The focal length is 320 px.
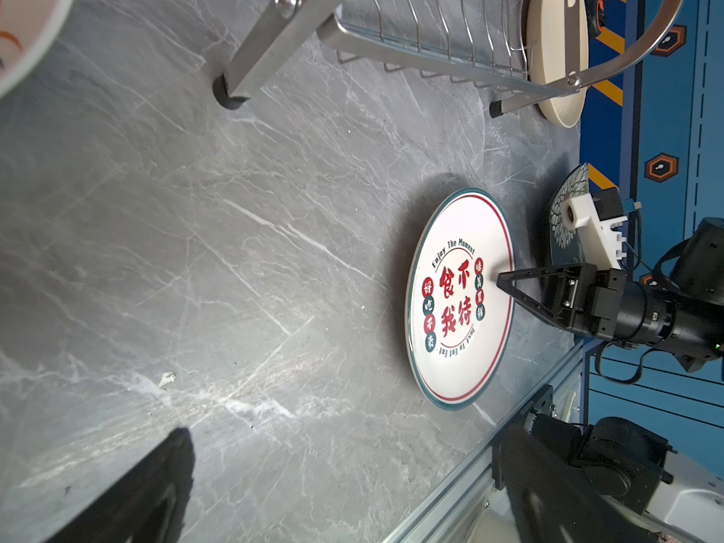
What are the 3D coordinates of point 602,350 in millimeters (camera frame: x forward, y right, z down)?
(659, 479, 146)

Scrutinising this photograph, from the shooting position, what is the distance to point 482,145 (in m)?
0.357

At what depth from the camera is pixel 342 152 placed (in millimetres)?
225

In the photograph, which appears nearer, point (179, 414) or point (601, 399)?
point (179, 414)

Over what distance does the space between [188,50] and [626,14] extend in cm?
78.1

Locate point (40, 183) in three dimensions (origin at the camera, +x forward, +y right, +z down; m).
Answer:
(0.122, -0.129, -0.033)

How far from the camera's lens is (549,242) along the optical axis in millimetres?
465

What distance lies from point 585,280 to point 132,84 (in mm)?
389

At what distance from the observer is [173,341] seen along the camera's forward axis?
15.9cm

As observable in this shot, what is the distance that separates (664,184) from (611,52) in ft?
0.817

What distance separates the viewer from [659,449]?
0.394 metres

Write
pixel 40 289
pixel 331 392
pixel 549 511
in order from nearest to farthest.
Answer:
1. pixel 549 511
2. pixel 40 289
3. pixel 331 392

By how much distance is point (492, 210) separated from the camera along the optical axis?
1.144 feet

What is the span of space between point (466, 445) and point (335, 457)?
0.206 meters

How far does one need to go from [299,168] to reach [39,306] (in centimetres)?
14.1

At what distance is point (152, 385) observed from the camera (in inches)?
6.08

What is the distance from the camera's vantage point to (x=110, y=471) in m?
0.146

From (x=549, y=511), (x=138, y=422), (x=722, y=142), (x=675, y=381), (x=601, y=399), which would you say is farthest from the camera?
(x=601, y=399)

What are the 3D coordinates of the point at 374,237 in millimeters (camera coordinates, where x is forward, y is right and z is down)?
(252, 9, -25)

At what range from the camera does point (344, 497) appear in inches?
9.85

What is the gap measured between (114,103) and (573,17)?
1.217 feet

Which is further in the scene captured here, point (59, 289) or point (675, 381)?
point (675, 381)

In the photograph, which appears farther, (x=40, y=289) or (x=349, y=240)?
(x=349, y=240)
